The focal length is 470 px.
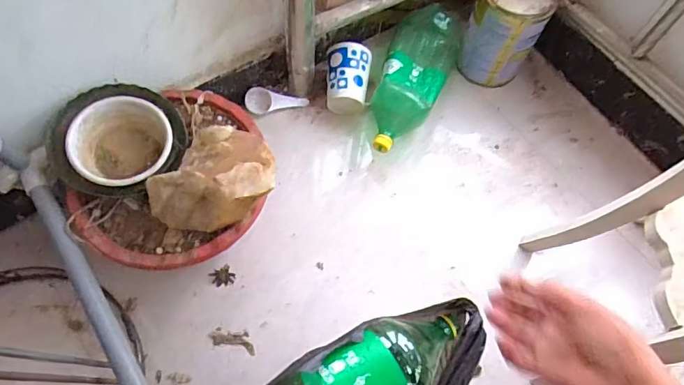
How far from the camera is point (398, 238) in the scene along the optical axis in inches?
29.89

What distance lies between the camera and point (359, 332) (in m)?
0.488

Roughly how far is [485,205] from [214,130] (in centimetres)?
46.1

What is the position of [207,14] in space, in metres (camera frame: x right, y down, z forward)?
(-0.196, -0.260, 0.680)

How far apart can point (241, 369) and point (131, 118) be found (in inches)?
14.79

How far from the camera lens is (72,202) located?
0.595 m

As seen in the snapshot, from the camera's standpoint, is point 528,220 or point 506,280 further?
point 528,220

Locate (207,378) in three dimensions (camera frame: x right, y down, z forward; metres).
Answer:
(-0.188, 0.260, 0.653)

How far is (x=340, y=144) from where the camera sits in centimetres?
82.4

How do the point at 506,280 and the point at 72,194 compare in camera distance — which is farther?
the point at 72,194

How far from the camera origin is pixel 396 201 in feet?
2.582

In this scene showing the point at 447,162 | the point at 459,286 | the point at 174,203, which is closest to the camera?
the point at 174,203

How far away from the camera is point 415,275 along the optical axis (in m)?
0.733

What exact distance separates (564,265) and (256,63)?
655 millimetres

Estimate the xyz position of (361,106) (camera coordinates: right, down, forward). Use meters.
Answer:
(0.033, -0.150, 0.810)

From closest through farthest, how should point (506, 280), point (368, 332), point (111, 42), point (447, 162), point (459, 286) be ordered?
point (506, 280) → point (368, 332) → point (111, 42) → point (459, 286) → point (447, 162)

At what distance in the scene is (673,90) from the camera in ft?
2.322

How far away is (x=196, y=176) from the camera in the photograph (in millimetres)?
531

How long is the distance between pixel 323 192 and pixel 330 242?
3.53 inches

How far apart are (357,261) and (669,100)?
0.543 meters

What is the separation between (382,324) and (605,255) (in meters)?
0.496

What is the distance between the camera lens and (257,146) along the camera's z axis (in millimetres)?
586

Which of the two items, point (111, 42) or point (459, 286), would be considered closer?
point (111, 42)
